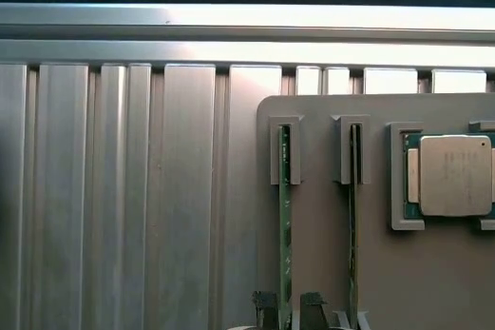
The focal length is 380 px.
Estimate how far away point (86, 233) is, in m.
0.228
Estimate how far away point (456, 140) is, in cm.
19.7
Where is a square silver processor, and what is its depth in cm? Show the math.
Location: (456, 187)
Endpoints: (455, 135), (455, 216)
Size in the image = 216 − 135 = 81 px
True size ≈ 4.3 cm
Distance from the camera = focal length × true size / size in the image = 380 × 4.3 / 81 = 20.2 cm
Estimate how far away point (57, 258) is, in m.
0.229
